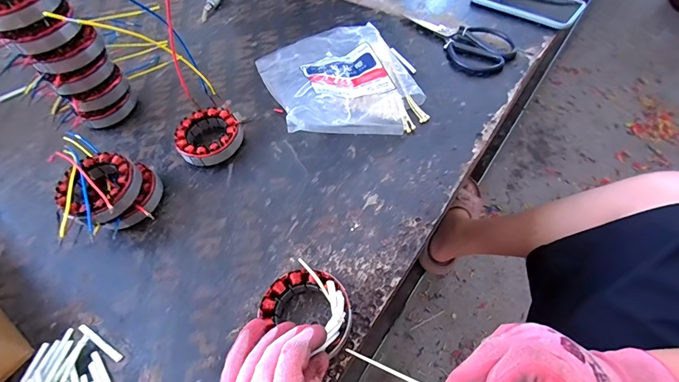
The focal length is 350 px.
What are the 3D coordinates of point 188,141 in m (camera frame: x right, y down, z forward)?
(-0.206, -0.068, 0.481)

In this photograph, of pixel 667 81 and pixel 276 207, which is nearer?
pixel 276 207

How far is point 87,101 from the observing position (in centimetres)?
49.4

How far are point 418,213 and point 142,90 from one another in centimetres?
50.1

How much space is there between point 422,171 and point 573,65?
3.855 feet

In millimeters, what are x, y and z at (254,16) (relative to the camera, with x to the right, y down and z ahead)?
(-161, -328, 664)

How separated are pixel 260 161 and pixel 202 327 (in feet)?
0.707

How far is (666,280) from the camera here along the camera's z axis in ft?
1.262

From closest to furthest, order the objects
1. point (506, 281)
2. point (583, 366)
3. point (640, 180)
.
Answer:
point (583, 366) < point (640, 180) < point (506, 281)

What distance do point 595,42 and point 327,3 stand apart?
3.834 feet

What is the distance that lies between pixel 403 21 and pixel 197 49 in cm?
35.9

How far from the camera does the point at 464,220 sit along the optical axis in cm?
70.7

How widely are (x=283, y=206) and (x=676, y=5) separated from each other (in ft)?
5.651

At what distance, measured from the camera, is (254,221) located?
42.4 centimetres

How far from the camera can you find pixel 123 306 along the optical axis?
385mm

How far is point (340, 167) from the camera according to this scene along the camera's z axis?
45.7cm

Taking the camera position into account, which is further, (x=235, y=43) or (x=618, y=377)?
(x=235, y=43)

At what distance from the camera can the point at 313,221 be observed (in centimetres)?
41.8

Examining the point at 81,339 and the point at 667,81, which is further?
the point at 667,81

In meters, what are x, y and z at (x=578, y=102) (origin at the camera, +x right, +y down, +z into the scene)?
(0.803, -0.296, 1.185)

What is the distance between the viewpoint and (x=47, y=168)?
0.505 m

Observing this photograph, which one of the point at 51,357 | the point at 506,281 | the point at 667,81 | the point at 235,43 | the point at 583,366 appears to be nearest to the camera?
the point at 583,366

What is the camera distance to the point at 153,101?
57.4 cm
